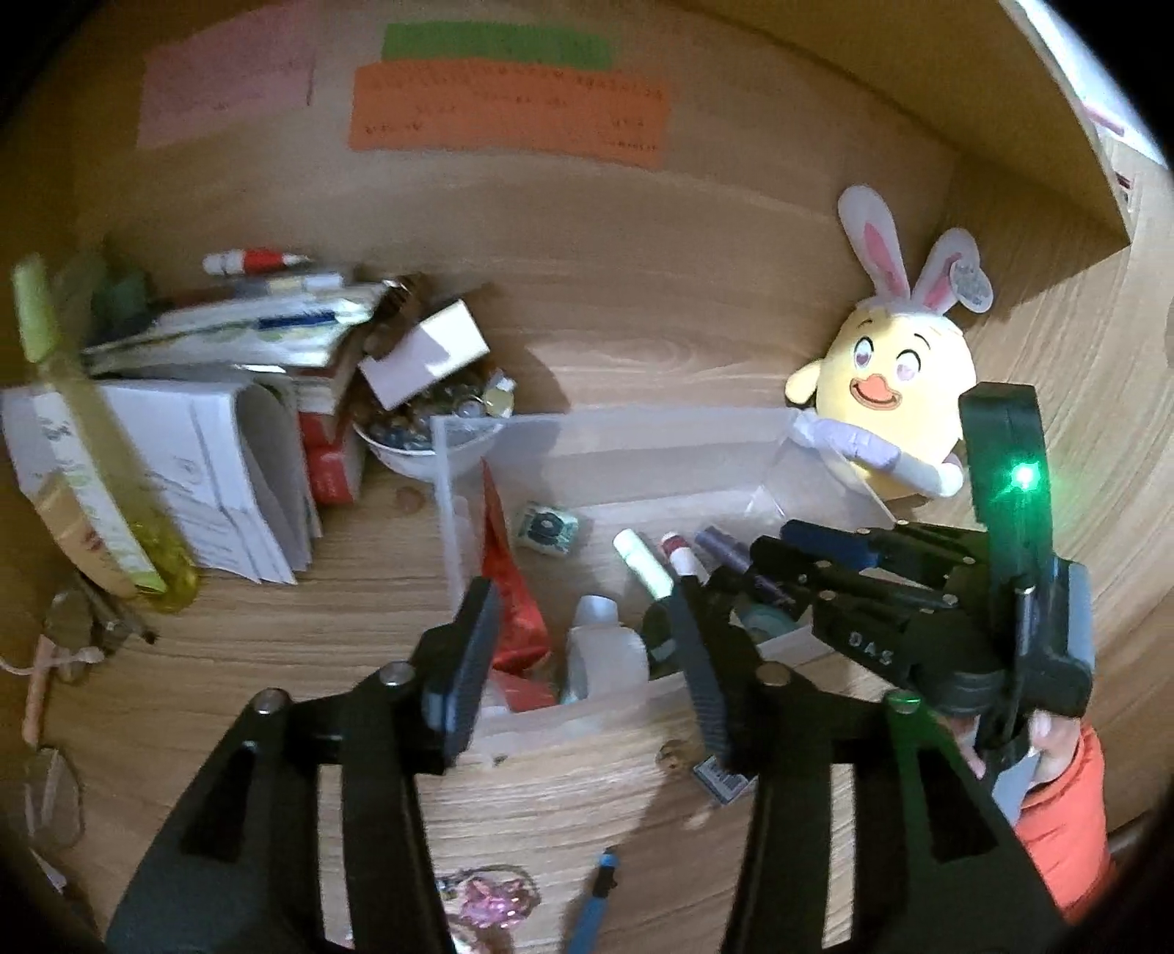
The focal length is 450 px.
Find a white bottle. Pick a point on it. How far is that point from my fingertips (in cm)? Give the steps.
Where the fingertips would meet: pixel (586, 591), depth ≈ 13.1 cm
White bottle: pixel (604, 649), depth ≈ 17.4 cm
Forward = object depth - fingertip depth = 17.4 - 13.1 = 4.3 cm
Right of the fingertips ≈ 0.8 cm
Down from the fingertips ≈ 3.7 cm
Distance = √(forward² + right² + down²) = √(4.3² + 0.8² + 3.7²) = 5.7 cm
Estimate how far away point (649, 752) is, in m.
0.191
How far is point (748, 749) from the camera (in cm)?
5.9
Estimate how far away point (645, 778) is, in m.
0.180
